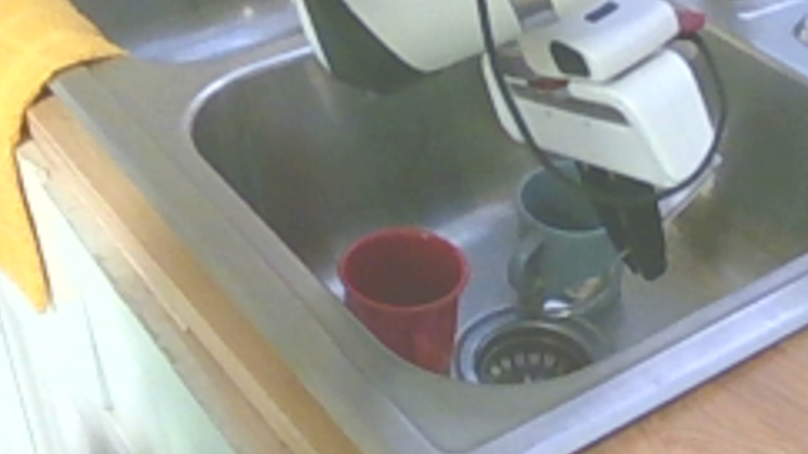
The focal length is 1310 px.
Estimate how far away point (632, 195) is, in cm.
85.9
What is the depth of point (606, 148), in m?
0.826
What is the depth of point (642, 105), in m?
0.756
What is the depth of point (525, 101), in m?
0.885
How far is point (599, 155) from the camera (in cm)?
83.8
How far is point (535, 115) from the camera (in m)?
0.883
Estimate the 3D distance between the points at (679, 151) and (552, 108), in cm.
11.7
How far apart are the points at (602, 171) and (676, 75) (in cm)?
11.7
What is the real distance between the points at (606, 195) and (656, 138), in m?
0.120
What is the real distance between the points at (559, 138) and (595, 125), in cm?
5.5
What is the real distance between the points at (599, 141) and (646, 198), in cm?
6.4
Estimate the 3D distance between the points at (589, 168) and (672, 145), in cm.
11.7
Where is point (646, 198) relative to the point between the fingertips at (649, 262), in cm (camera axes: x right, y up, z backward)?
-0.8, 4.4, 3.7
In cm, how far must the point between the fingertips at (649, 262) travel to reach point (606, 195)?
6.3
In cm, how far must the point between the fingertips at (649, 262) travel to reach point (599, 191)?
6.5
